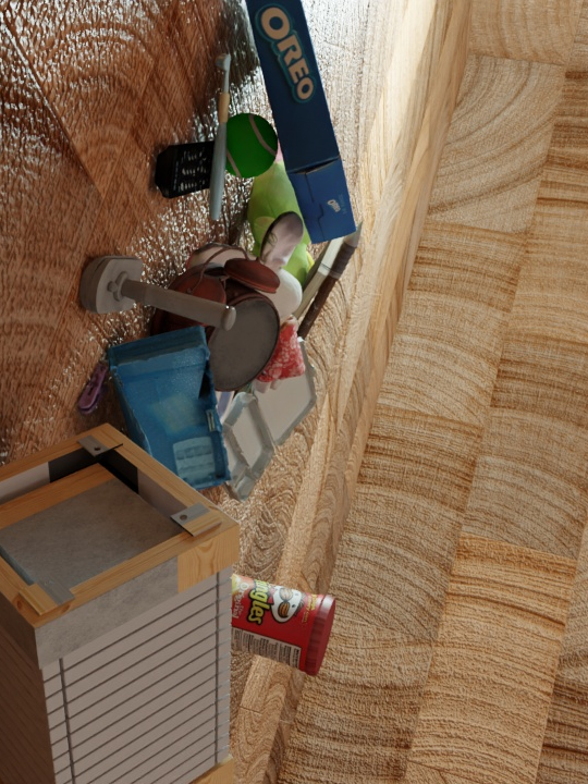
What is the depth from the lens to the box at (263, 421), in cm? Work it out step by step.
Edge pixels: (313, 370), (227, 488)
True size across the view: about 18.4 cm
Apparent size = sqrt((313 - 227)^2 + (488 - 370)^2) = 146 px
Focal length: about 1000 px
Depth = focal length * true size / apparent size = 1000 * 18.4 / 146 = 126.0 cm
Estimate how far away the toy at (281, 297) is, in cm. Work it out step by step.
Edge pixels: (278, 215), (276, 383)
True size across the view: about 18.2 cm
Apparent size = sqrt((278 - 276)^2 + (383 - 215)^2) = 168 px
Depth = focal length * true size / apparent size = 1000 * 18.2 / 168 = 108.3 cm
